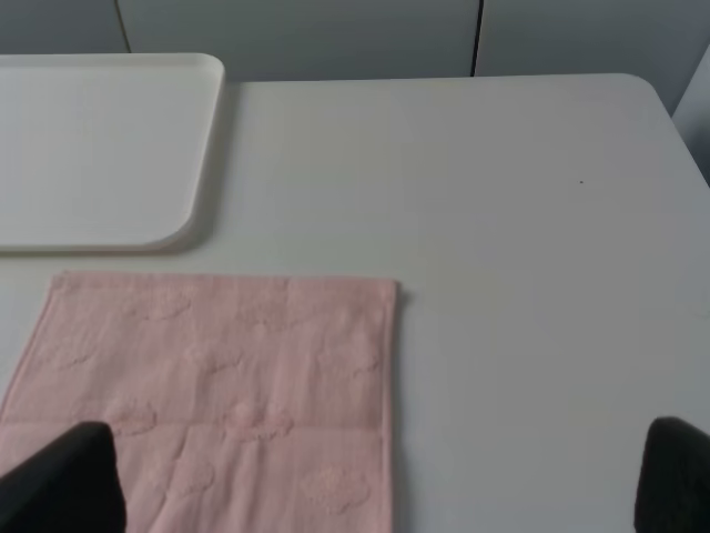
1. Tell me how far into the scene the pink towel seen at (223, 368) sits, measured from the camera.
42.6 centimetres
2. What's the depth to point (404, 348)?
43.8 centimetres
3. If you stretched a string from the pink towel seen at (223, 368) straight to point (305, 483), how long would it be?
9.6 centimetres
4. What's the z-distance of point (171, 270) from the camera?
48.4 centimetres
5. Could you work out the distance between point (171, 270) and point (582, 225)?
30.9 centimetres
